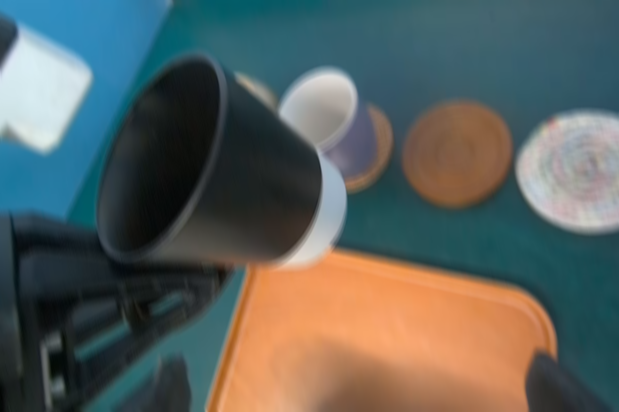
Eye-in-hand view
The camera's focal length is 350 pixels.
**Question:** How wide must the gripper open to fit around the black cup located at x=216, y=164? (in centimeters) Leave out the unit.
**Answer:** 10.4

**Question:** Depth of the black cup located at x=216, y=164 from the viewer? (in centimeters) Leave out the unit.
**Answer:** 12.7

